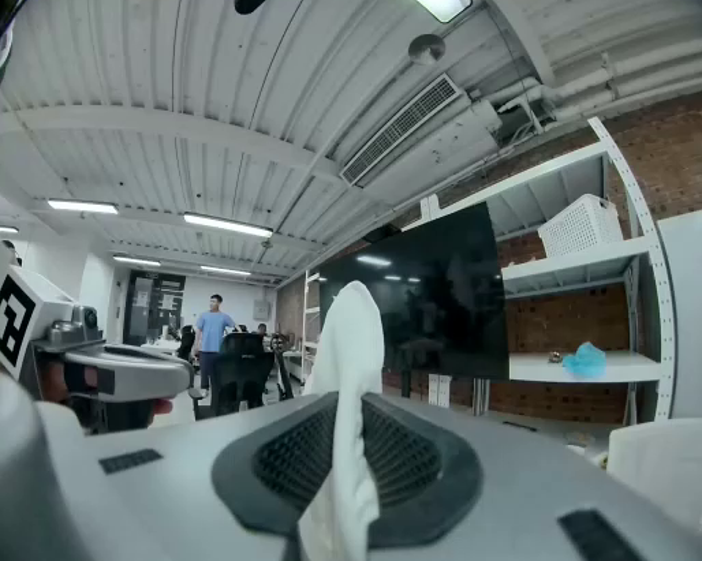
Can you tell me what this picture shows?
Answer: A gripper with dark, textured fingers is in front of a piece of white cloth in a workshop-like office, with a large black screen, white shelves and a person in a blue shirt in the background.
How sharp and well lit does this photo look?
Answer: It is brightly lit by ceiling lights, but looks somewhat soft, with blur in the foreground.
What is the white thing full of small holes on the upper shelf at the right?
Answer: It is a white plastic basket.
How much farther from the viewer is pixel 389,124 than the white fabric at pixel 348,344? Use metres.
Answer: roughly 1.20m
